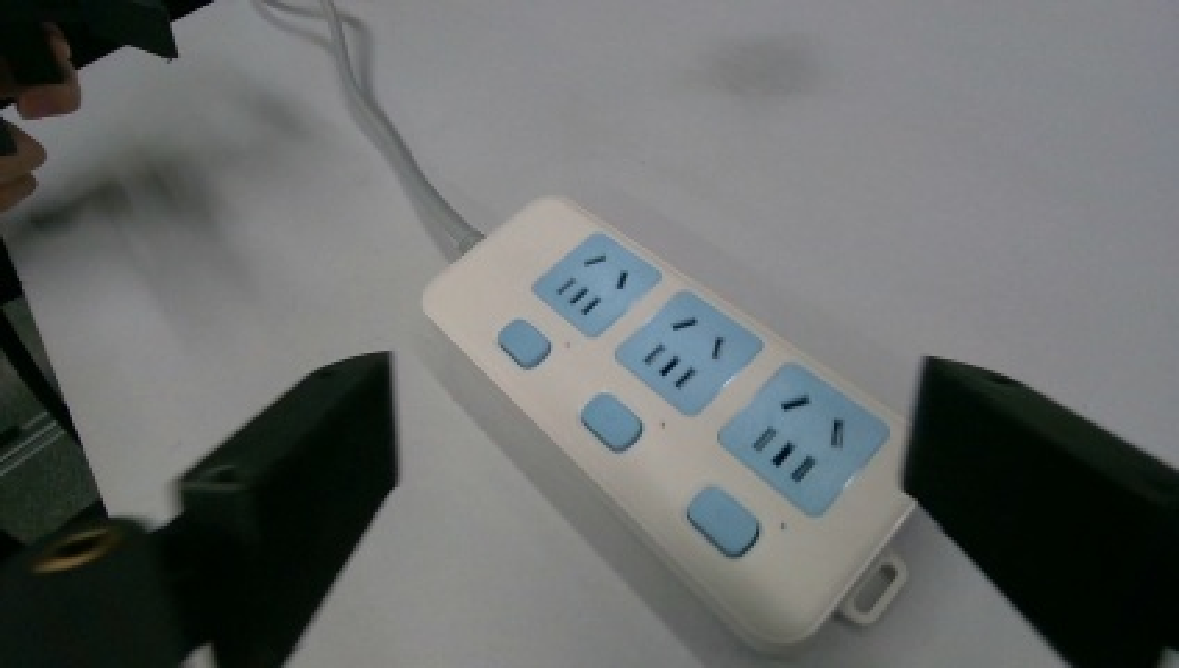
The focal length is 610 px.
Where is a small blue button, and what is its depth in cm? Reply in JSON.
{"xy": [718, 516], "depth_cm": 15.8}
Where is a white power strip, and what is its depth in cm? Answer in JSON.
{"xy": [735, 449], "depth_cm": 16.7}
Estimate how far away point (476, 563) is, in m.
0.19
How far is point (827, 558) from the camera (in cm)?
14.8
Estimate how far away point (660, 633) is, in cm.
17.1
